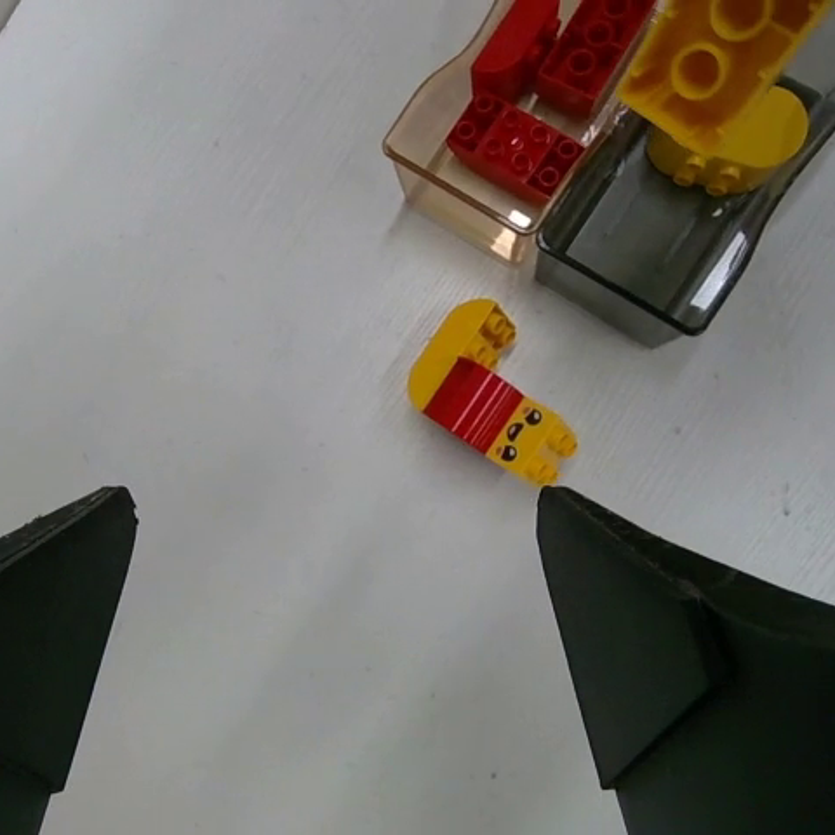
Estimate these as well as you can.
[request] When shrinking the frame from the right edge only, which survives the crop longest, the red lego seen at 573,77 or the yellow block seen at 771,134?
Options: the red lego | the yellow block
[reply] the red lego
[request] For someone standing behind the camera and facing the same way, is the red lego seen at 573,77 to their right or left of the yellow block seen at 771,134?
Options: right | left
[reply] left
